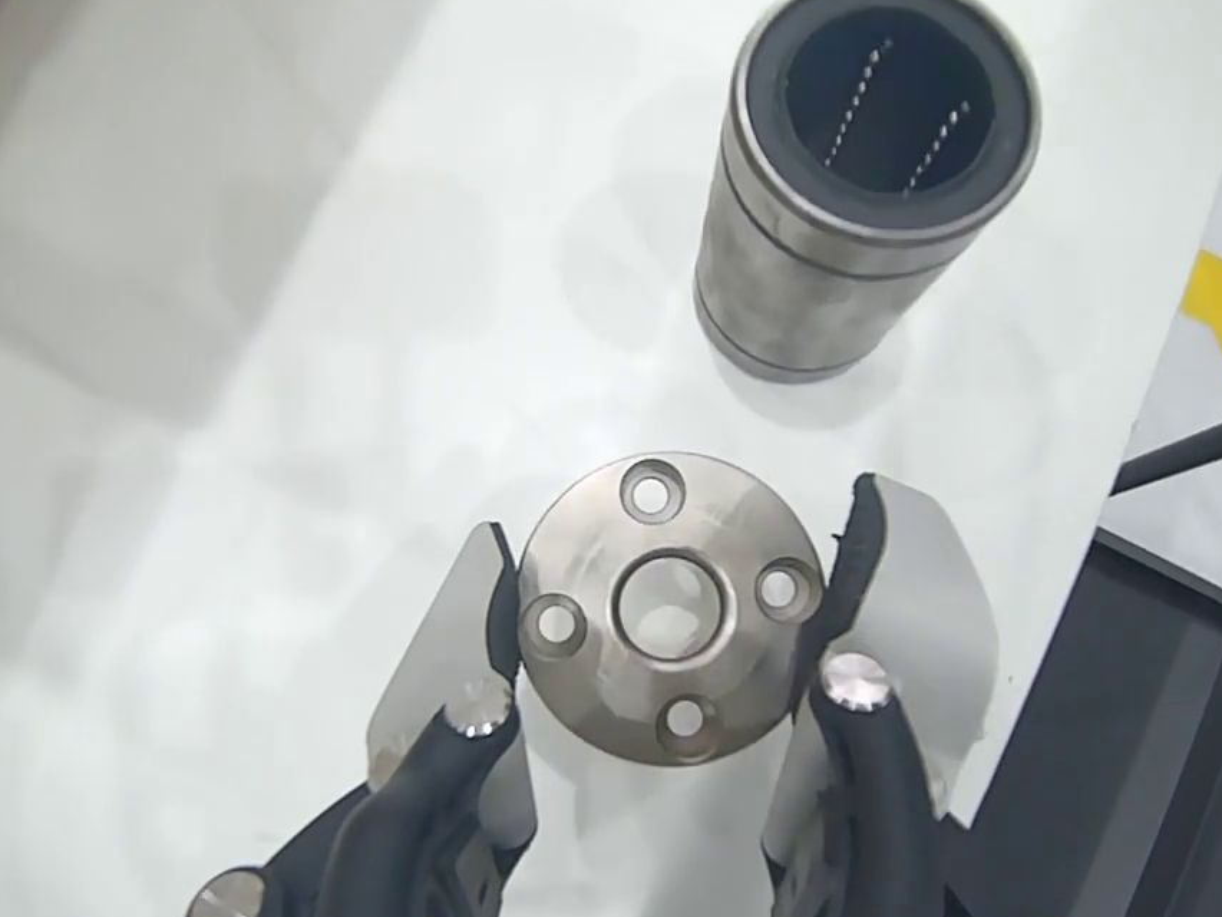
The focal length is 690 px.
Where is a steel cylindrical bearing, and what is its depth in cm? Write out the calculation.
Pixel: (867, 234)
Edge pixels: (733, 70), (946, 267)
Size in pixels = sqrt((946 - 733)**2 + (267 - 70)**2) = 290 px
Actual size ~ 4.8 cm
Depth = focal length * actual size / size in pixels = 690 * 4.8 / 290 = 11.4 cm
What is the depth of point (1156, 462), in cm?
55.0
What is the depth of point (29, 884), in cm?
16.6
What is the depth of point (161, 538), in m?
0.17
